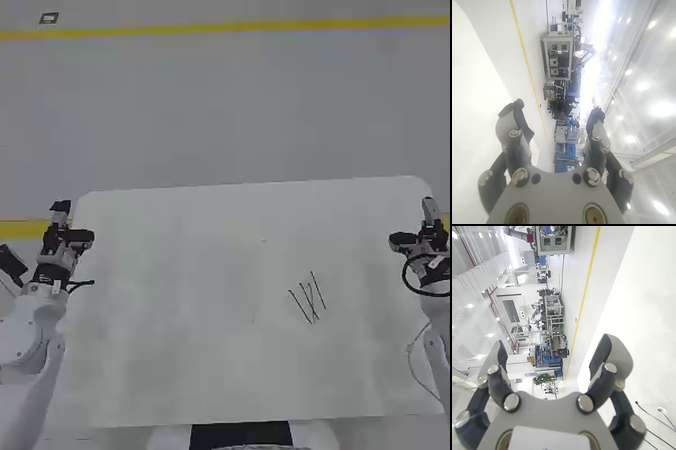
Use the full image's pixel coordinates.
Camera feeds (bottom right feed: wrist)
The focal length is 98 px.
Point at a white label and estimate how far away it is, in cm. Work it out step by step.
Position in the image: (549, 440)
Opposite edges: (510, 441), (589, 441)
Apparent size = 589 - 510 = 79 px
Physical size ≈ 3.4 cm
Depth = focal length * physical size / apparent size = 98 * 3.4 / 79 = 4.2 cm
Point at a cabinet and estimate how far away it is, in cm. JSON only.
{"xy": [554, 239], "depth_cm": 242.9}
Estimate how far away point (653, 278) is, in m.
0.197
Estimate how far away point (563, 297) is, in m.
4.155
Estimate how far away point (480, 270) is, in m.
4.115
